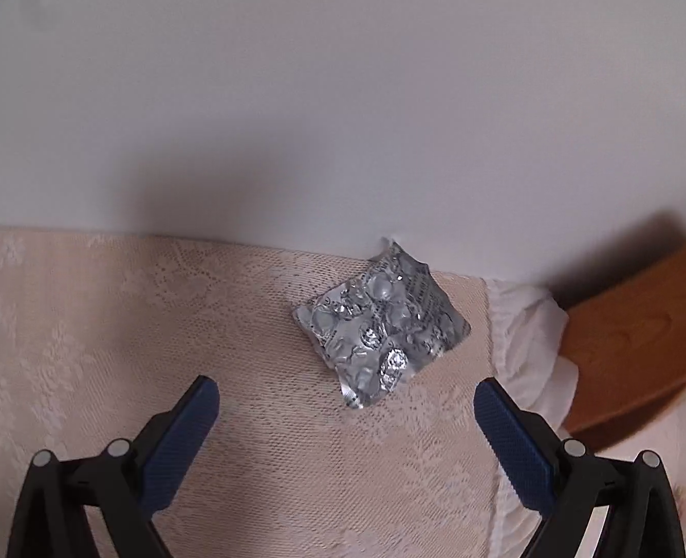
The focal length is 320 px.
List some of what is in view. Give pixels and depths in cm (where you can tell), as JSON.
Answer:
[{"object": "crumpled silver blister sheet", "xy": [383, 322], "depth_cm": 18.9}, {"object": "wooden headboard", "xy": [660, 322]}, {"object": "white wall", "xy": [352, 91], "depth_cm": 11.2}, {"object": "lace cover", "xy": [95, 353]}]

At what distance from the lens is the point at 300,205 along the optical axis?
0.578ft

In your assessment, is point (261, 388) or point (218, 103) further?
point (261, 388)

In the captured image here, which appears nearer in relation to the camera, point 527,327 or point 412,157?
point 412,157

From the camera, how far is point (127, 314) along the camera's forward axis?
15.2cm

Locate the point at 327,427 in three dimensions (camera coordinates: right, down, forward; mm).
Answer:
(-9, 81, 160)

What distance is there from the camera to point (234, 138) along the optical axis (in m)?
0.133

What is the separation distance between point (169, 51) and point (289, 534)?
9.23 inches

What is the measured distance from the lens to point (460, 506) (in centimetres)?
15.6

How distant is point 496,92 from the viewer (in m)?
0.104

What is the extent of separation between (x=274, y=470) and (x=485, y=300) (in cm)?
18.8

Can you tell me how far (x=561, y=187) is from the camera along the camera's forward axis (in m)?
0.146

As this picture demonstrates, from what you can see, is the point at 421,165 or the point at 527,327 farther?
the point at 527,327

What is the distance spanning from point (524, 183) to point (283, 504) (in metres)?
0.218

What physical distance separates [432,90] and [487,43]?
0.032m

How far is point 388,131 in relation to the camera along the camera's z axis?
13.0cm

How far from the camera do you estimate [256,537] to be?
122 mm

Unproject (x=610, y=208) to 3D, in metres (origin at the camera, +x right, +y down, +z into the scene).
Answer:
(0.178, -0.050, 0.151)
